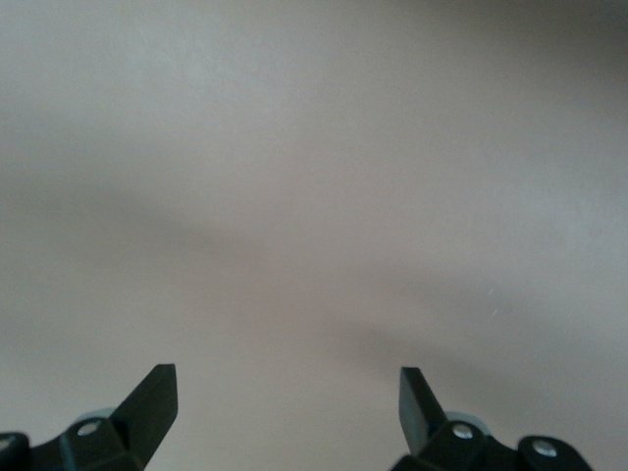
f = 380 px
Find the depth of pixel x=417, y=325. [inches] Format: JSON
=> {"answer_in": 15.9}
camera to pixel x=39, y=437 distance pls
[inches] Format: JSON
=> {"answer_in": 18.7}
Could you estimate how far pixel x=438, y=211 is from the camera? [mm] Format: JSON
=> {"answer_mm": 384}
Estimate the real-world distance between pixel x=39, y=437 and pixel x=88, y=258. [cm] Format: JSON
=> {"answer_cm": 24.9}
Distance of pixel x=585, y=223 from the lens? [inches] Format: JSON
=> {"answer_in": 14.7}
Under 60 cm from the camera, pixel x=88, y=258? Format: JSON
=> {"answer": true}
